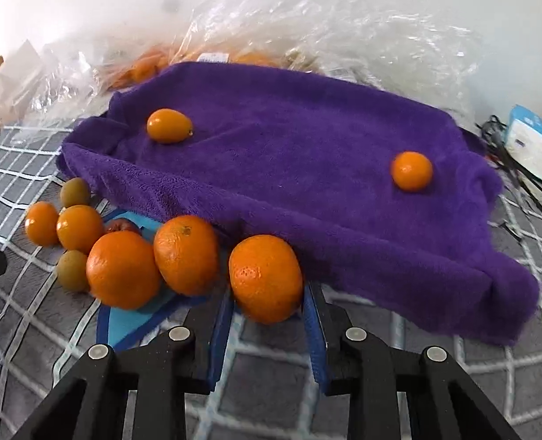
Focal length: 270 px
What's the z-distance of the point at (309, 199) from the camera? (in inches)
7.1
Tell me the distance from the viewpoint to the point at (110, 7). (in inches)
13.5
Depth estimate for the point at (304, 70), please. (in inches)
11.2
Give me the depth of the point at (376, 130). (in inches)
9.7
Which has the lower depth value, the point at (478, 221) or the point at (370, 37)?
point at (478, 221)
Guess how far the point at (281, 354) is from the lens. (in inches)
4.7
distance from the point at (281, 354) to the point at (376, 130)? (in inches)
8.7
